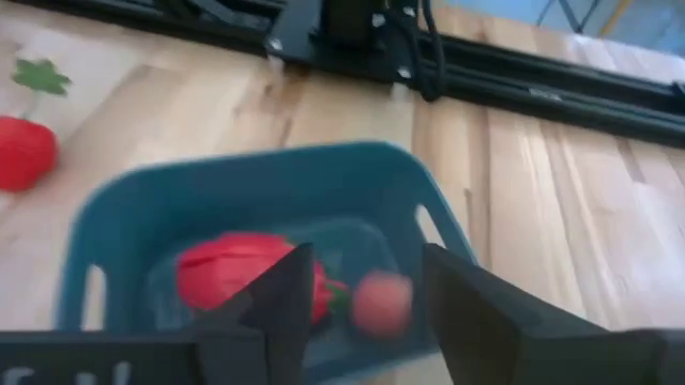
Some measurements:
Operator: Left of the end effector or right of it, where's the tupperware at (127, 209)?
Robot: left
Operator: What is the depth gap between the gripper fingertips and the tupperware at (127, 209), along the approach direction only?
Robot: 0.045 m
